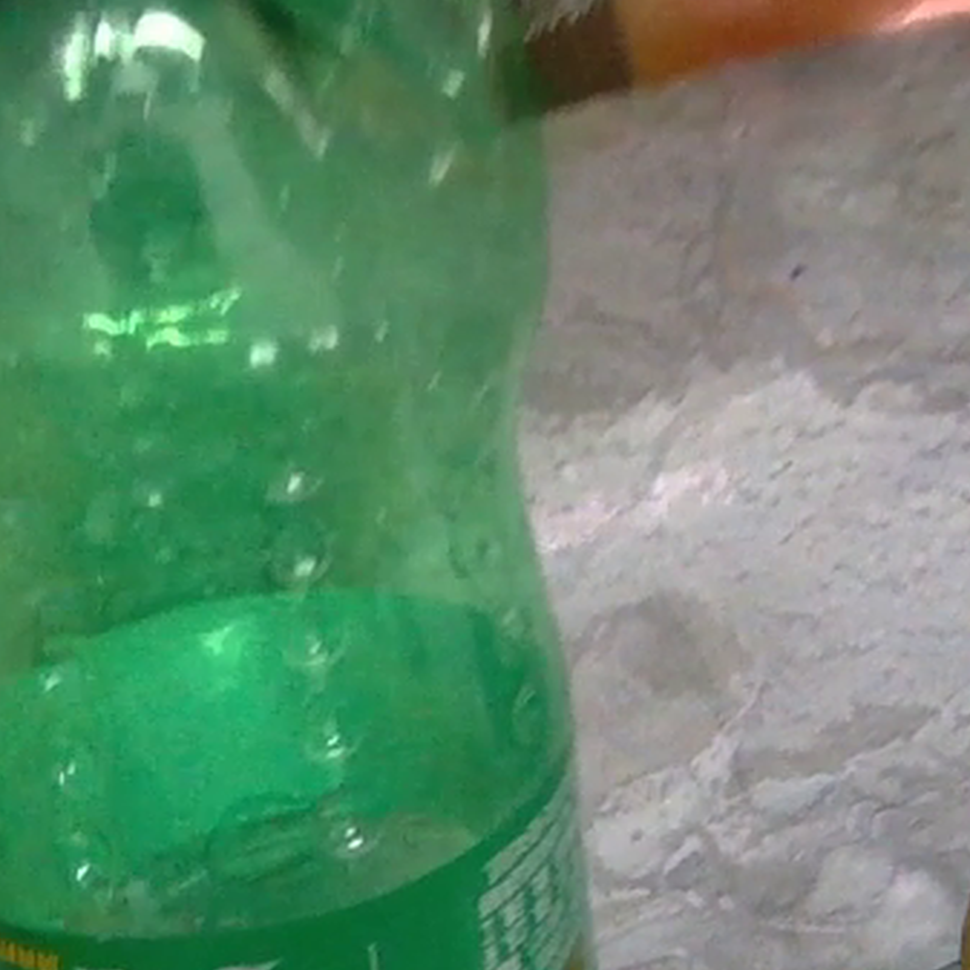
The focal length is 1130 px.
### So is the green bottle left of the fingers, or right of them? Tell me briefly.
Confirmed: left.

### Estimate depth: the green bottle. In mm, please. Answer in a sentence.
The green bottle sits about 72 millimeters away.

